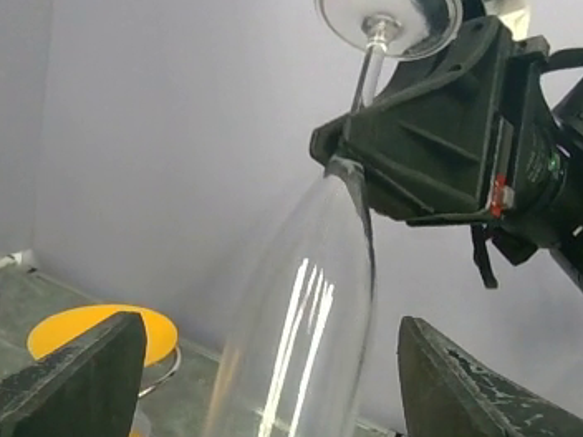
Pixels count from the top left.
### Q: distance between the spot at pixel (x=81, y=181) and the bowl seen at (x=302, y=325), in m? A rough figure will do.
0.79 m

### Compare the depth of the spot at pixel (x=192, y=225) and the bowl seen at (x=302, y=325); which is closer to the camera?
the bowl seen at (x=302, y=325)

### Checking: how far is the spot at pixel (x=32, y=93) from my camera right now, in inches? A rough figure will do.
36 in

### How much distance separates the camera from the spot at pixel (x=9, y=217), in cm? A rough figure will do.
96 cm

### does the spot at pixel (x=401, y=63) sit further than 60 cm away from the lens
no

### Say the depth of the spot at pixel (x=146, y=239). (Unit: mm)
944 mm

